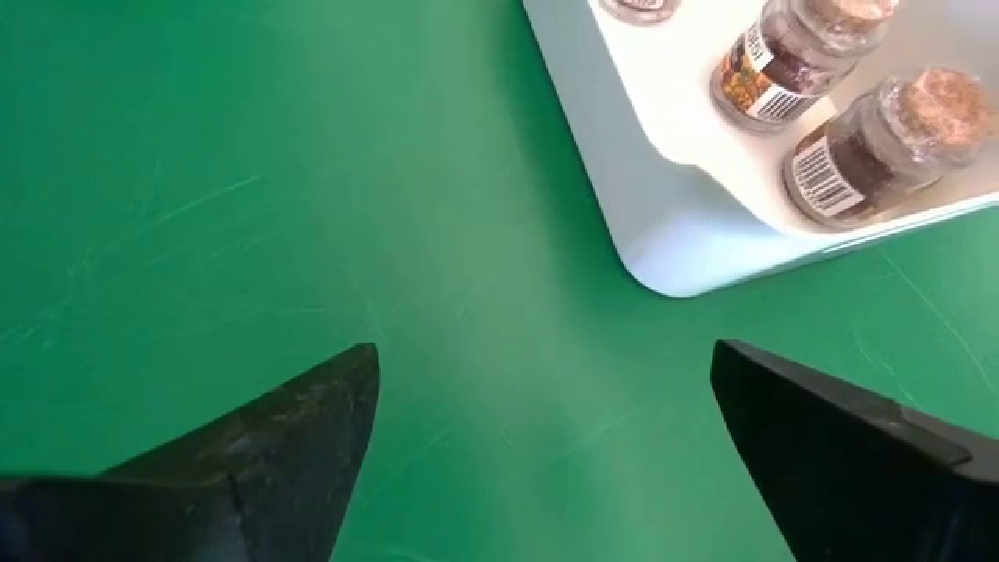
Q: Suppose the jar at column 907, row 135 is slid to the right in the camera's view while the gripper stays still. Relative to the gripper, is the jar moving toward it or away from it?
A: Away from it.
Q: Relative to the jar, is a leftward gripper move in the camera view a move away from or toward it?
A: Away from.
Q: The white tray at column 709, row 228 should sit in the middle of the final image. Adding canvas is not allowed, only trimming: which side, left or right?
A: Left.
